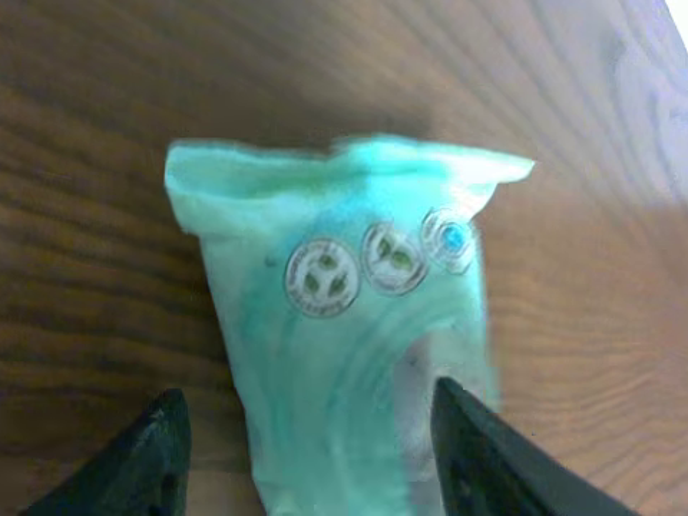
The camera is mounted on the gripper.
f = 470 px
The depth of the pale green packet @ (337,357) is 0.090 metres.
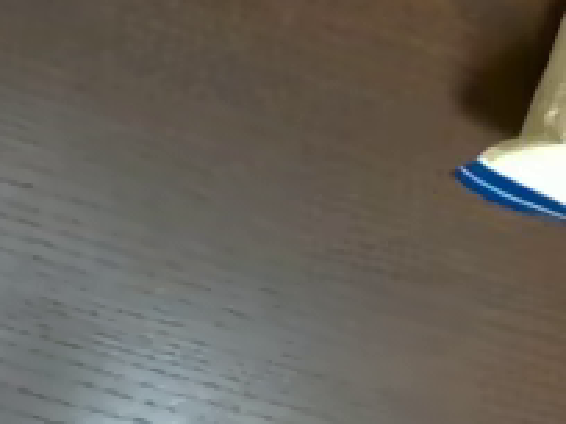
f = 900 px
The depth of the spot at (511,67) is 0.249 metres.
